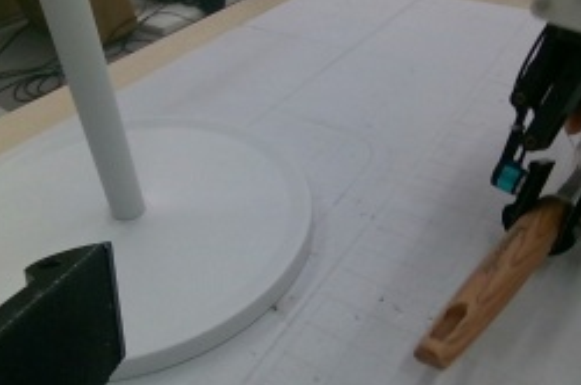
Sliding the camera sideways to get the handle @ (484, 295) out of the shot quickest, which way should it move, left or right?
left
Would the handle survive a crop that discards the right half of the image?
no
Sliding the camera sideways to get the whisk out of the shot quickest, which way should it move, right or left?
left
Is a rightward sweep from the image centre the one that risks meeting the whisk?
yes
